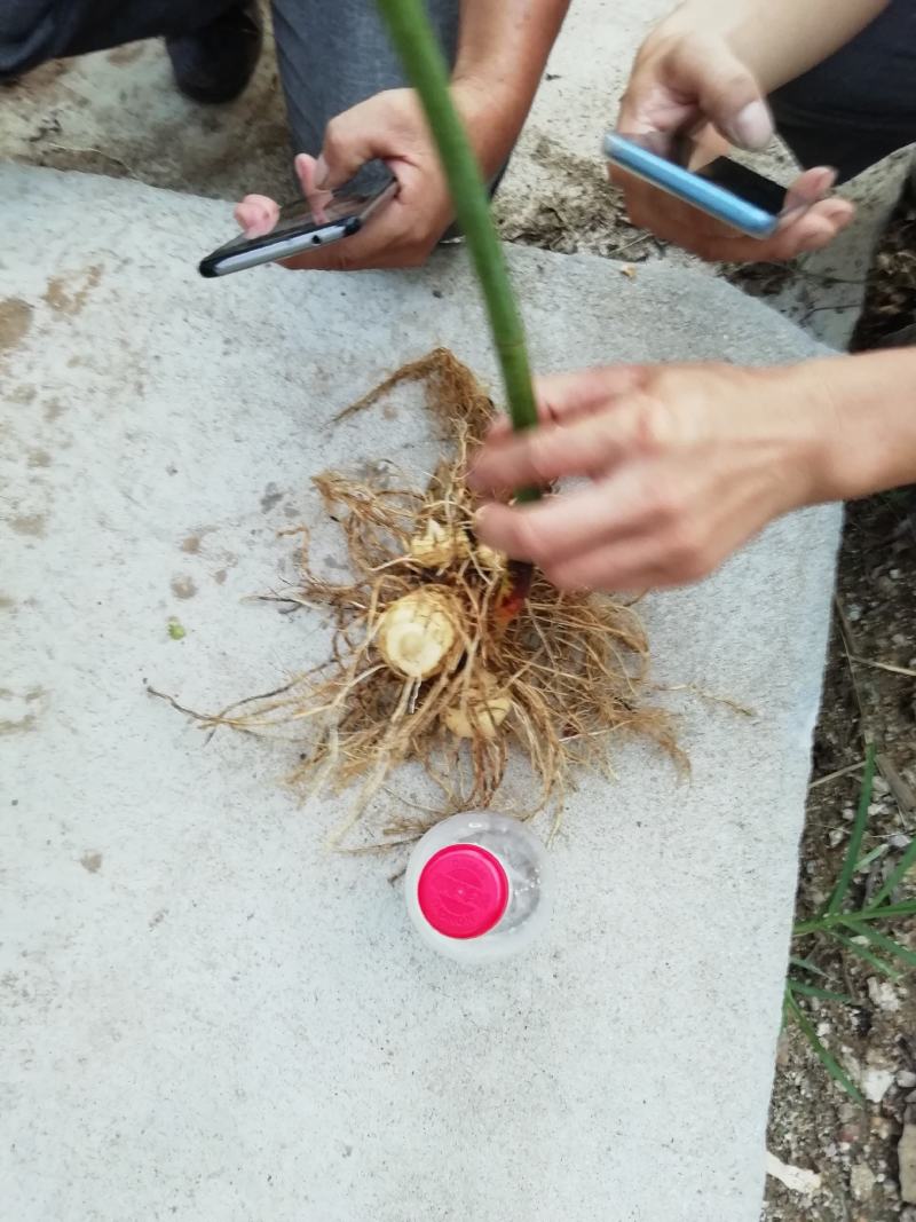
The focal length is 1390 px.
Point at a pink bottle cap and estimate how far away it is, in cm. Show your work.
Position in the image: (463, 891)
Edges: (460, 936), (465, 844)
Size in the image = sqrt((465 - 460)^2 + (936 - 844)^2) = 92 px
Physical size: about 3.4 cm
Depth = focal length * physical size / size in the image = 1390 * 3.4 / 92 = 51.4 cm
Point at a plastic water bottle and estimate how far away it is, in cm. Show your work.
Position in the image: (479, 888)
Edges: (463, 962), (495, 816)
Size in the image = sqrt((495 - 463)^2 + (962 - 816)^2) = 149 px
Physical size: about 5.7 cm
Depth = focal length * physical size / size in the image = 1390 * 5.7 / 149 = 53.2 cm
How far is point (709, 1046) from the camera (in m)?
0.546
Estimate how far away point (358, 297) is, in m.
0.601
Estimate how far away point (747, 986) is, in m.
0.553
